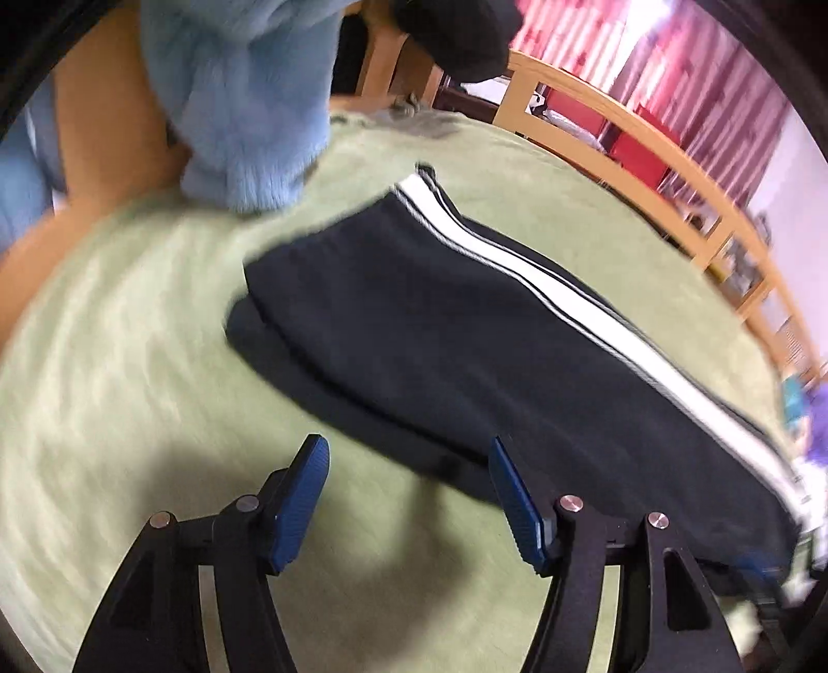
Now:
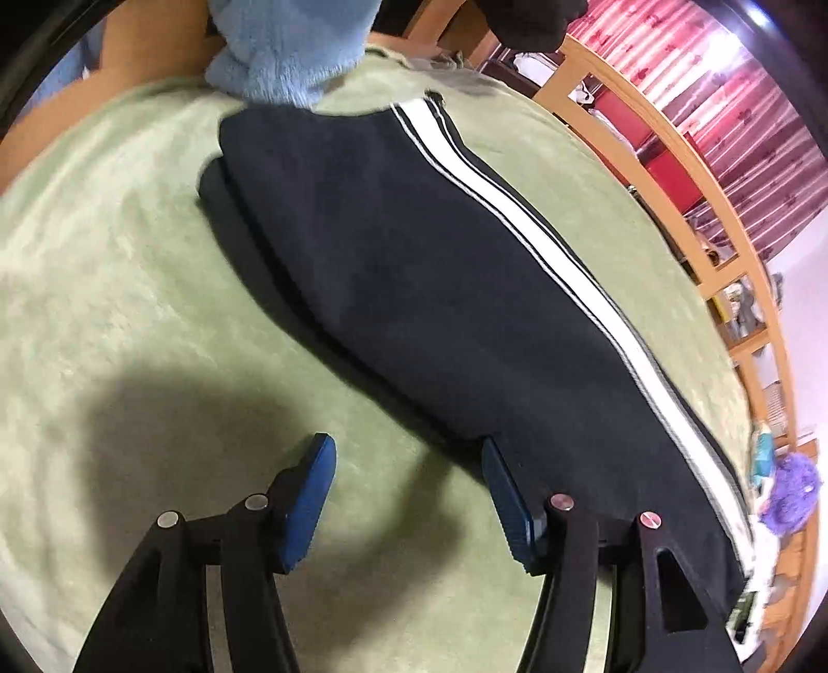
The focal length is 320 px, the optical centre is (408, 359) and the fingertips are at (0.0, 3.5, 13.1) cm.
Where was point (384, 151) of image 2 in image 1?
[399, 241]
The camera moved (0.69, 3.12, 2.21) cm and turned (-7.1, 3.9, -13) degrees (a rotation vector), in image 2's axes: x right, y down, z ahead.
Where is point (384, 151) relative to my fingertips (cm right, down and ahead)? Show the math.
In image 1: (399, 241)
Lens distortion: too large to triangulate
Depth ≈ 17.1 cm
Right of the camera ≈ -1.5 cm
Down from the camera ≈ -13.1 cm
From the fingertips = (right, down, depth) - fingertips = (-1.5, -13.1, 17.1) - (0.0, 3.5, 13.1) = (-1.5, -16.6, 4.0) cm
If I closed now, would that point be between the fingertips? no
